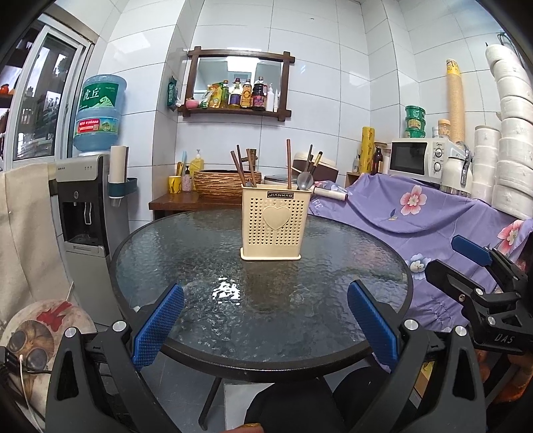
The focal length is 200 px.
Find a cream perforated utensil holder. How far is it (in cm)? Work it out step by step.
Location: (274, 211)
Edges: (274, 260), (276, 185)
Size in the image = √((276 − 274)² + (260 − 185)²) = 75 px
Physical size ≈ 16.2 cm
Depth = focal length × physical size ÷ size in the image = 200 × 16.2 ÷ 75 = 43.2 cm
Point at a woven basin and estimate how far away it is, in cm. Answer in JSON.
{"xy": [221, 184], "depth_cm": 97.9}
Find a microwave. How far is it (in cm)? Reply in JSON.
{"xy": [415, 158], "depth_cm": 88.3}
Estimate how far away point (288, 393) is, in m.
0.28
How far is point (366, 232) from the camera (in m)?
0.69
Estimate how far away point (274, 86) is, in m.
1.24
